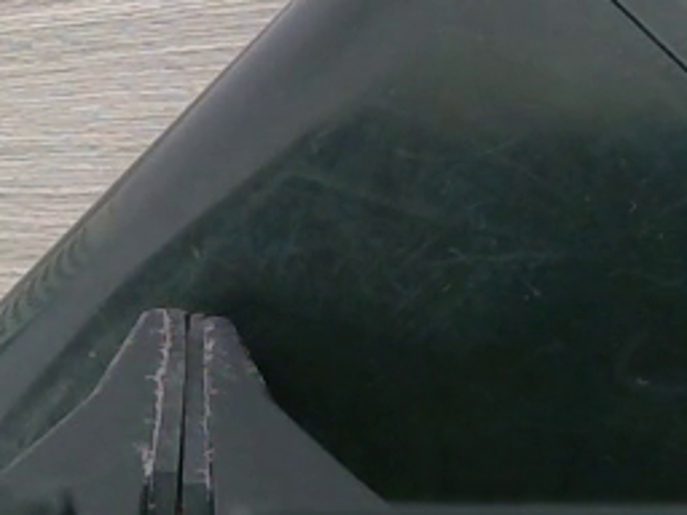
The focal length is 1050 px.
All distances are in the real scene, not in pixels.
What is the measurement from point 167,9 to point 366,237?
0.849 ft

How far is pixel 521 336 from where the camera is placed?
0.146 metres

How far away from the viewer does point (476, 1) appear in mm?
149

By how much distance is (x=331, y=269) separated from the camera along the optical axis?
0.512ft

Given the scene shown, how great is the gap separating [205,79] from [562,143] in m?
0.252

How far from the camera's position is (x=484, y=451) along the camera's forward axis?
146 millimetres

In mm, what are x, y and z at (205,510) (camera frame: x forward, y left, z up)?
(79, 11, -19)

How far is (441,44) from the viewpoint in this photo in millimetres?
151

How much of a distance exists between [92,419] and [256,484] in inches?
0.84

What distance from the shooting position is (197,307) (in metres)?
0.164

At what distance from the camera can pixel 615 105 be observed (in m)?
0.141

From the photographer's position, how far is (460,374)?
148 millimetres

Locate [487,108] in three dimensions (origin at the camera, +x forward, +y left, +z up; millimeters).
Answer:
(149, -20, 21)

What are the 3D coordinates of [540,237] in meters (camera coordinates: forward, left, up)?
(0.147, -0.026, 0.003)

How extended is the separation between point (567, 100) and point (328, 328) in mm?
46

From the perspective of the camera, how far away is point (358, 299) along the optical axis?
0.154m
